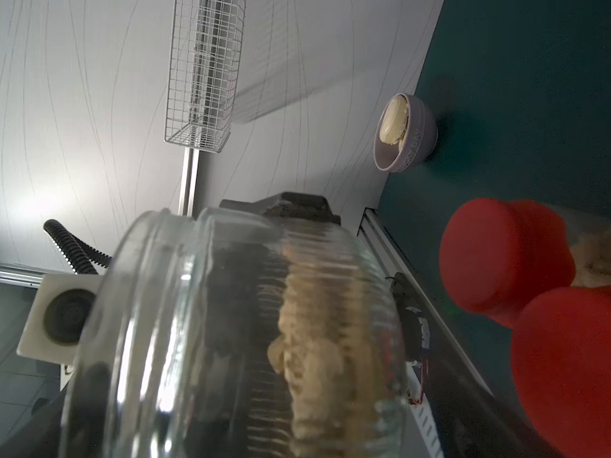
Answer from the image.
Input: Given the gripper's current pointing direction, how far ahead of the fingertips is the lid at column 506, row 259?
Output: Still 7.6 centimeters.
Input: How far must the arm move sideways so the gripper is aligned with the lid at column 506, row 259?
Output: My estimate is 12.4 centimeters to the right.
